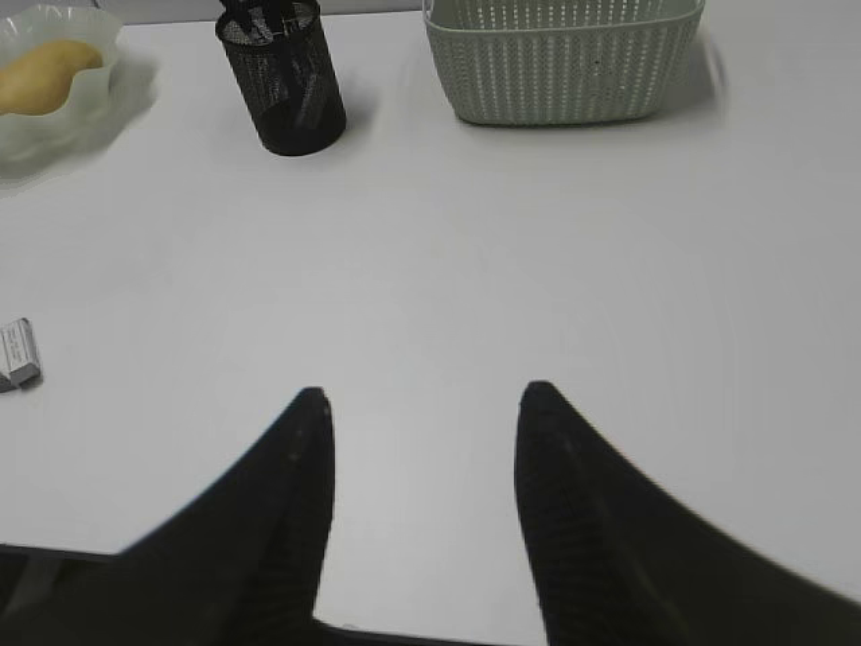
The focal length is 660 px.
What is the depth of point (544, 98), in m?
0.49
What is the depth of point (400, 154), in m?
0.52
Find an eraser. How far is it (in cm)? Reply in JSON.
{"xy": [15, 351], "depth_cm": 43.0}
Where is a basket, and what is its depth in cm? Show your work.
Pixel: (567, 61)
Endpoints: (435, 63), (686, 63)
Apparent size = 686 - 435 = 251 px
Actual size ≈ 17.7 cm
Distance = focal length × actual size / apparent size = 660 × 17.7 / 251 = 46.5 cm
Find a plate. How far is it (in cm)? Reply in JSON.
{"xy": [66, 135], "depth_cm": 58.3}
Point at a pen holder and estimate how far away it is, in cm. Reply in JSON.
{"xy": [283, 81], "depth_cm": 48.5}
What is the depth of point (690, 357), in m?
0.37
